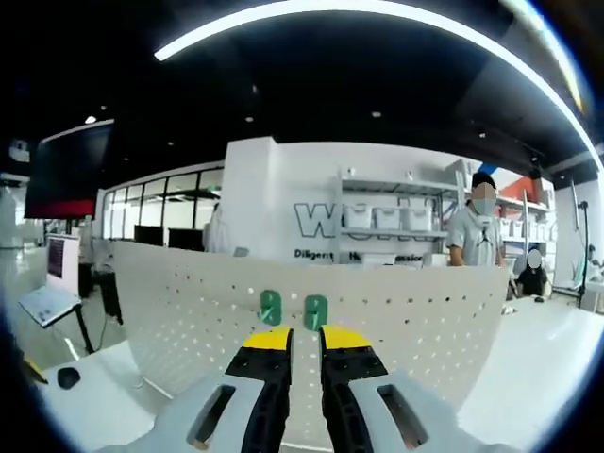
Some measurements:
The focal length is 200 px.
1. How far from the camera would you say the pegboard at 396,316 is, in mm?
193 millimetres
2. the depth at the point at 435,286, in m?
0.186 metres
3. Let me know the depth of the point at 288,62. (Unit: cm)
136.5 centimetres
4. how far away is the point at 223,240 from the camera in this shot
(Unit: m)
2.553 metres
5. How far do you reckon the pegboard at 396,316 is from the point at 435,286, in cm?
5.6 centimetres
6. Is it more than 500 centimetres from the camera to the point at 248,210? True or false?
false
